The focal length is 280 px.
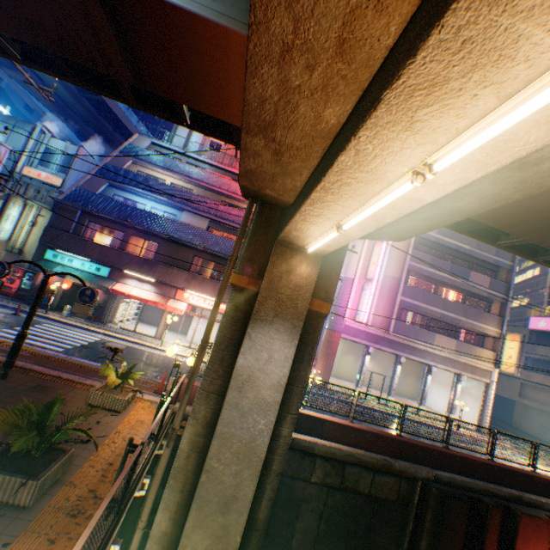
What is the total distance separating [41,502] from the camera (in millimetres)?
4535

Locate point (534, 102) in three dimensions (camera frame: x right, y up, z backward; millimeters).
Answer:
(1905, 1263, -2016)

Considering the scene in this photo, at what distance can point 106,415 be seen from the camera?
775cm

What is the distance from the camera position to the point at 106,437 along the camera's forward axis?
675cm

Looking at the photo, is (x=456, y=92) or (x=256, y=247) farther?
(x=256, y=247)

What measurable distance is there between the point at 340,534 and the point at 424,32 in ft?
46.6

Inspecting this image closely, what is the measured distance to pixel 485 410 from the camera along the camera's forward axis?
23.5 meters

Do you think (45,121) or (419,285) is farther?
(45,121)

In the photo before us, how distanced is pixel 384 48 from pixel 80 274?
22328mm

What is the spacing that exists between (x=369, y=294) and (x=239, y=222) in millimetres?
11997

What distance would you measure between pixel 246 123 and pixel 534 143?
3.62m

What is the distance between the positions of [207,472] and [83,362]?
7.81 m

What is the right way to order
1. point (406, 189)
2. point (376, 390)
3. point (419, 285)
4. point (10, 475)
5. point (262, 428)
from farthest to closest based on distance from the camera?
point (376, 390) → point (419, 285) → point (262, 428) → point (10, 475) → point (406, 189)

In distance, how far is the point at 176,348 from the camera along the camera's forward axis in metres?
9.66

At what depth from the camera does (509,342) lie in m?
23.1

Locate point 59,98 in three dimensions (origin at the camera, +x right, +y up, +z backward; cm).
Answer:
(-3080, 2527, -3934)

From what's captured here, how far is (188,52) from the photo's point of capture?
4.46 m

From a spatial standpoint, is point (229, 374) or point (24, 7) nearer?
point (24, 7)

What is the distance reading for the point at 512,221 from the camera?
6.23 metres

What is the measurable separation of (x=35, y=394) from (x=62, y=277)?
13944 millimetres

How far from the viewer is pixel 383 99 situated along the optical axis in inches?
98.6

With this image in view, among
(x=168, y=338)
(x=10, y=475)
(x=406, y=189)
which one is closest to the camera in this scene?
(x=406, y=189)

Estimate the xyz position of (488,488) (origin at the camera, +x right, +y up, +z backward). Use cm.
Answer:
(869, -869, -1120)
